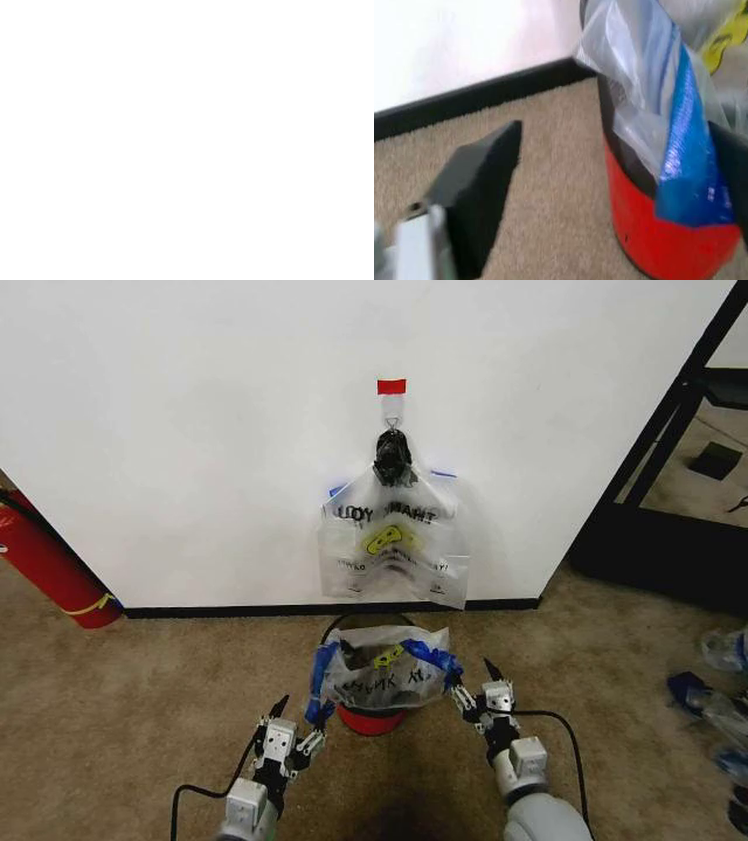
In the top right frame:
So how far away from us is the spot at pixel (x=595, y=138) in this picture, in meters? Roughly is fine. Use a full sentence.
Relative to the camera, the spot at pixel (x=595, y=138) sits at a depth of 0.52 m.
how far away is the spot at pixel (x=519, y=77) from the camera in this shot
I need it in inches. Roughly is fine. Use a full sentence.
Along the camera's viewing axis, the spot at pixel (x=519, y=77) is 22 in out.
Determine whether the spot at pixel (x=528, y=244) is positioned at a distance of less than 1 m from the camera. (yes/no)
Yes
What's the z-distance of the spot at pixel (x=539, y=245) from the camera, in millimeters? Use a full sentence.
The spot at pixel (x=539, y=245) is at a depth of 423 mm.
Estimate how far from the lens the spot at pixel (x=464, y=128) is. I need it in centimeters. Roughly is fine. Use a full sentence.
Looking through the camera, the spot at pixel (x=464, y=128) is about 58 cm away.
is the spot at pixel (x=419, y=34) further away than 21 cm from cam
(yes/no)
Yes
